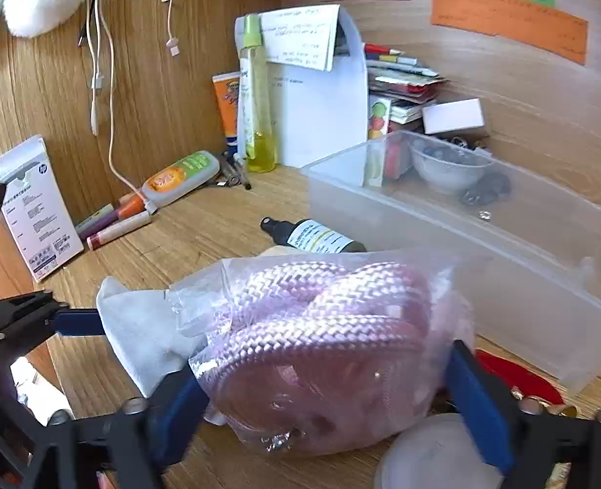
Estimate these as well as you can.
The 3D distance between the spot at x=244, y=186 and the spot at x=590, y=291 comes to 40.5 cm.
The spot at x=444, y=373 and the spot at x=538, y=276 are 8.5 cm apart.
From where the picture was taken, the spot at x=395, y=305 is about 8.9 cm away.
